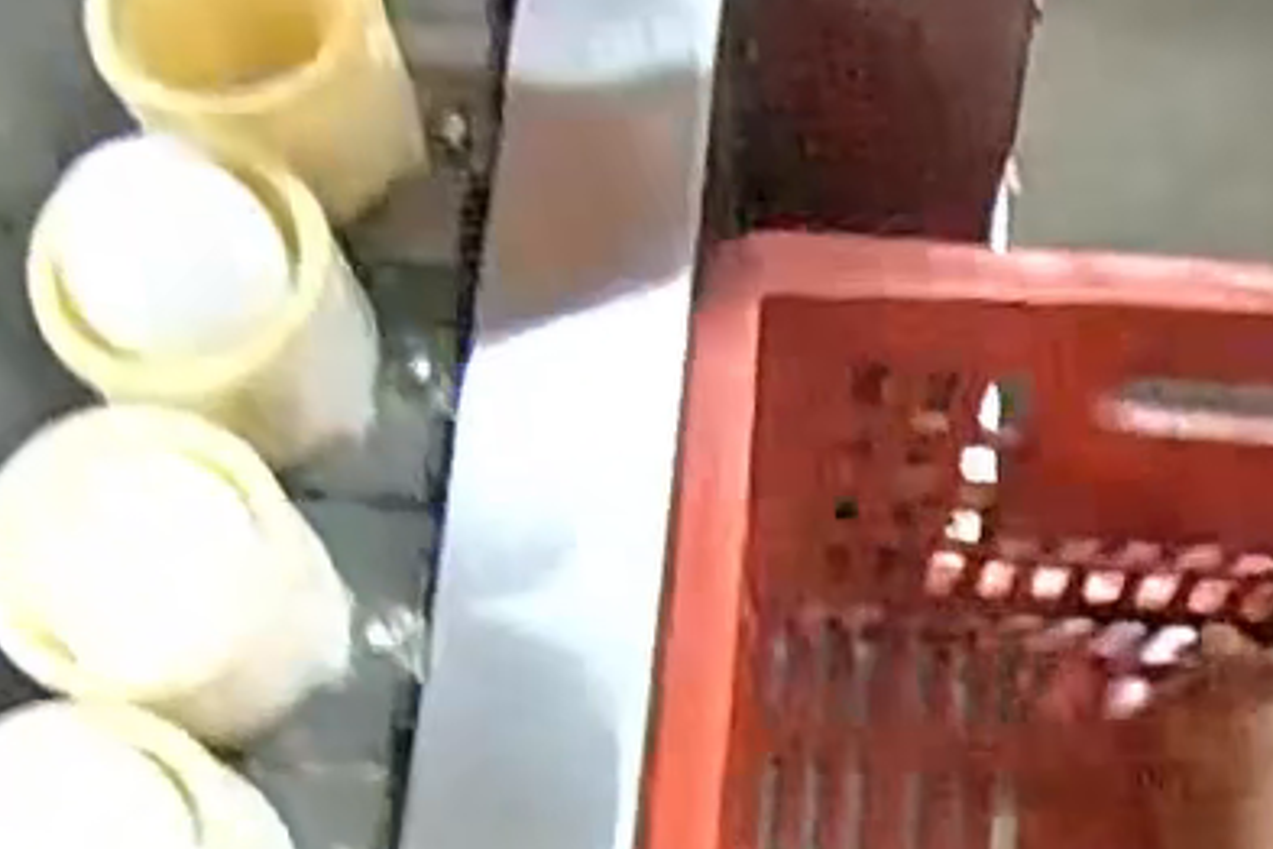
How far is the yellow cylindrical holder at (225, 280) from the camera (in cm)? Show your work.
Opposite edges: (29, 304), (370, 306)
True span ≈ 7.6 cm
Span in the image = √((370 - 29)² + (306 - 304)²) = 341 px
Focal length ≈ 1810 px
Depth = focal length × true span / span in the image = 1810 × 7.6 / 341 = 40.3 cm
